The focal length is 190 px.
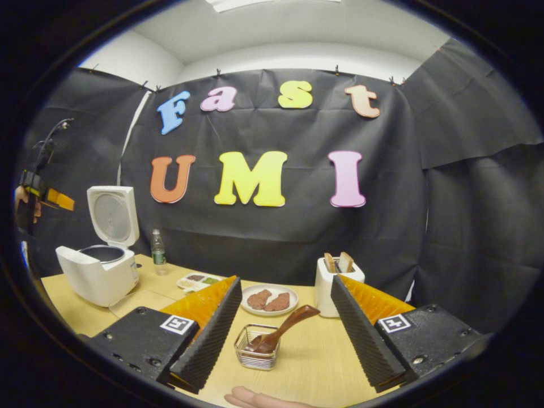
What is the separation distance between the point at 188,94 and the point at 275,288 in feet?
4.572

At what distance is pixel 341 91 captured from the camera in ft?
2.797

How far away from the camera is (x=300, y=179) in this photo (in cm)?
82.9

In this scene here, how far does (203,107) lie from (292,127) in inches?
23.32

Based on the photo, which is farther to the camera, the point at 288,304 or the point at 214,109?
the point at 214,109

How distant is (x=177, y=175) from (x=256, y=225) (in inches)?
22.01

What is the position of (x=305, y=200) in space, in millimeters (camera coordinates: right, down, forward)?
(153, -16, 810)

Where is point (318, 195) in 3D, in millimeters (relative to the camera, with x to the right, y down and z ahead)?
(209, -43, 800)

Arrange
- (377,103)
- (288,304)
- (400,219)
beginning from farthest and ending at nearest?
(377,103)
(400,219)
(288,304)

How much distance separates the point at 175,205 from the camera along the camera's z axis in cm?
89.3

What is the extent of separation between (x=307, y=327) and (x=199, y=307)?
0.441 m

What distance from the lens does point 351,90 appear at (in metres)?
0.838

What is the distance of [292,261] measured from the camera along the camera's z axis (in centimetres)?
79.1

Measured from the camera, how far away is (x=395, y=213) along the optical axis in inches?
28.17

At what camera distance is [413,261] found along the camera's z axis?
0.664 m

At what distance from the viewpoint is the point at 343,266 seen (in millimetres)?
489

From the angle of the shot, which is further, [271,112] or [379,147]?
[271,112]

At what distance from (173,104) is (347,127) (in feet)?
3.725

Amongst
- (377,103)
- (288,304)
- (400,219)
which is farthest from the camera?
(377,103)

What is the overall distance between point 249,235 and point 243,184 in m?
0.283

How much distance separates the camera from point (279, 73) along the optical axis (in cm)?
91.1

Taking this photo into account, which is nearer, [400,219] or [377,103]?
[400,219]

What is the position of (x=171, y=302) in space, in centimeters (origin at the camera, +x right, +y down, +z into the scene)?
(-34.0, 36.4, 44.4)
